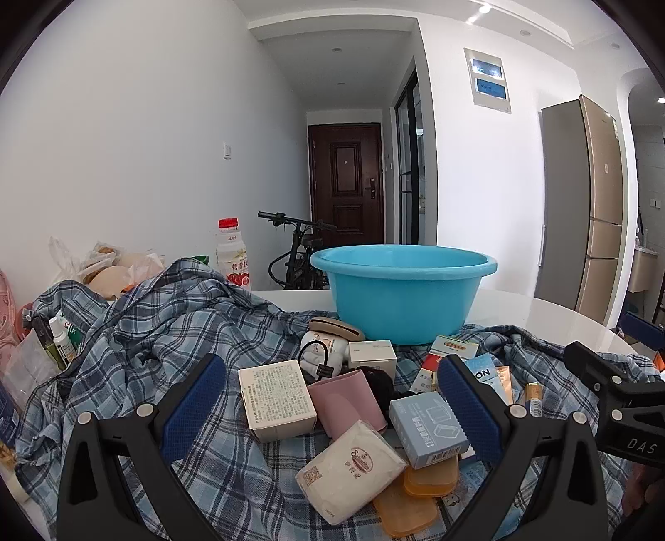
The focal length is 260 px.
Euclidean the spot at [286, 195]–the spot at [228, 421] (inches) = 105
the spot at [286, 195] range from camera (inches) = 103
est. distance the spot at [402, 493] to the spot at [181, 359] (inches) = 11
